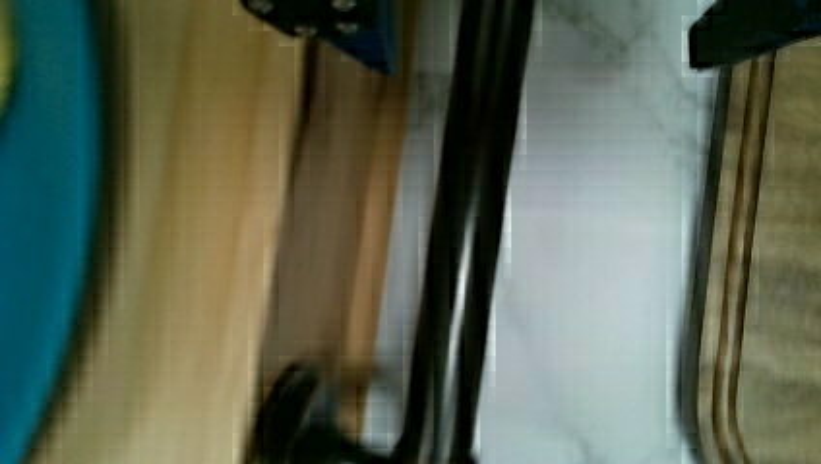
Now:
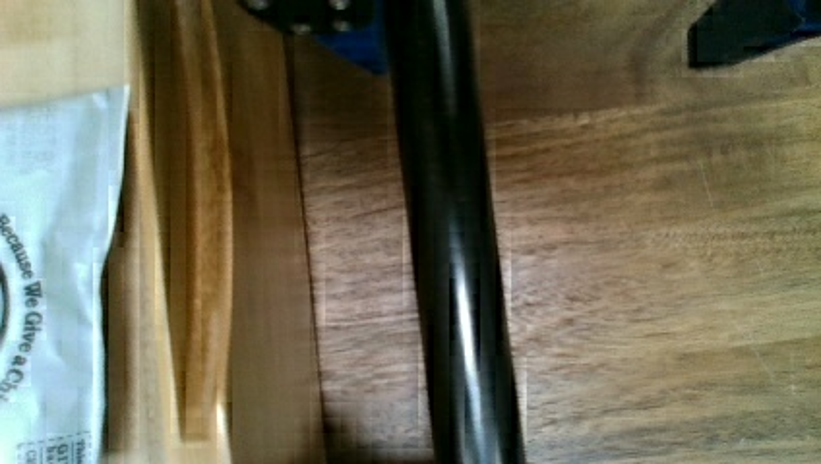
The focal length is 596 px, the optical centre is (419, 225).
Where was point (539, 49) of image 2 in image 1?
out of view
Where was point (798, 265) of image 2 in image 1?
out of view
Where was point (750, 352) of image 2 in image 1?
out of view
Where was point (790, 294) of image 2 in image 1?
out of view
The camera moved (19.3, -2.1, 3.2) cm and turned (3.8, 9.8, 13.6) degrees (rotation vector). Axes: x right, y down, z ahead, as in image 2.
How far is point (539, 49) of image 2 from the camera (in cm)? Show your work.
Same point in image 1: out of view, so can't triangulate
Depth ≈ 21.3 cm
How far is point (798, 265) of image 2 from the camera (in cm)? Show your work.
Same point in image 1: out of view, so can't triangulate
Depth ≈ 20.9 cm
